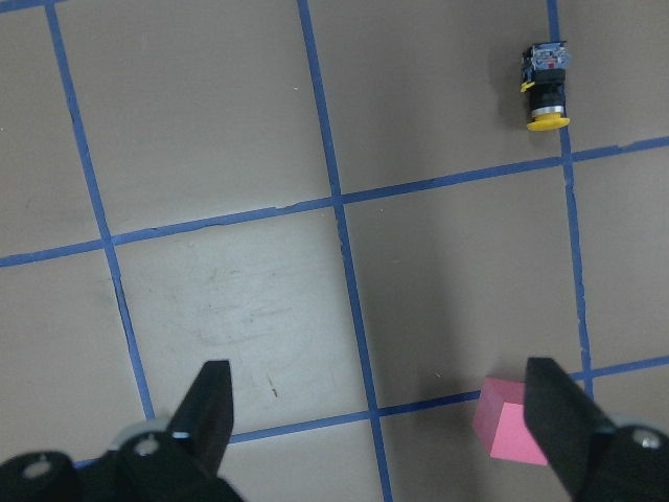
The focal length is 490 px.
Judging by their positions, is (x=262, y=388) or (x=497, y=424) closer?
(x=497, y=424)

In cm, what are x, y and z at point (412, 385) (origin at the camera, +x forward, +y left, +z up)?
(53.2, -7.5, -14.8)

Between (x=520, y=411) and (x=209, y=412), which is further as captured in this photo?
(x=520, y=411)

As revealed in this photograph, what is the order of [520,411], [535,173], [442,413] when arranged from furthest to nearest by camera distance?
[442,413]
[535,173]
[520,411]

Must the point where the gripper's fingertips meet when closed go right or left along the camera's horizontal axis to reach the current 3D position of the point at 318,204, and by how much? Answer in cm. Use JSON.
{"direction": "left", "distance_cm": 3.7}

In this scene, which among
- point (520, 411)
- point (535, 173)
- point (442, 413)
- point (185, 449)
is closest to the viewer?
point (185, 449)

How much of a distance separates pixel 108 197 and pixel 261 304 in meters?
0.188

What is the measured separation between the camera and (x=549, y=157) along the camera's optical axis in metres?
0.500

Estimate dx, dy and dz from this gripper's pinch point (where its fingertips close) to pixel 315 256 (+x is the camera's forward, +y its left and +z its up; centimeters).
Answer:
(34.7, 4.0, 3.1)

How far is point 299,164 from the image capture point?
1.611 ft

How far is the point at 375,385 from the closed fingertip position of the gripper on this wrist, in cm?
38.7

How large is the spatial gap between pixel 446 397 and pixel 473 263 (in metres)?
0.152

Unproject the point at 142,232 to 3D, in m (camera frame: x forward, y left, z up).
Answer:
(0.496, 0.203, 0.017)

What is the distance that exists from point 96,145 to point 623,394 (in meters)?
0.618

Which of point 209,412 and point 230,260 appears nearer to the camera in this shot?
point 209,412

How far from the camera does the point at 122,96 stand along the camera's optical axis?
1.558ft

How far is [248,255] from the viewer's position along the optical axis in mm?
503

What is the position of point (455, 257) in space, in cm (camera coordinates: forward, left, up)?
(51.2, -11.7, -0.9)

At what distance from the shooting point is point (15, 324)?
50.5 cm

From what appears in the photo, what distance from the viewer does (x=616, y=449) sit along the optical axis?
9.6 centimetres

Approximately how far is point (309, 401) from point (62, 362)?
264 mm

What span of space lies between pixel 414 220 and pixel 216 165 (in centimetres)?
20.7

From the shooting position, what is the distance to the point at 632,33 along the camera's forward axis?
0.484 m

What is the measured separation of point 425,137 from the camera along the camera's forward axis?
1.613ft

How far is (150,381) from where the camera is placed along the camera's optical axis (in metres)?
0.520

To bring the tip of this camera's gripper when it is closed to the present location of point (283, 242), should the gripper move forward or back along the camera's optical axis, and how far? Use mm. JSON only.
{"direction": "forward", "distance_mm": 343}

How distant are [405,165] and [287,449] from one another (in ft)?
1.087
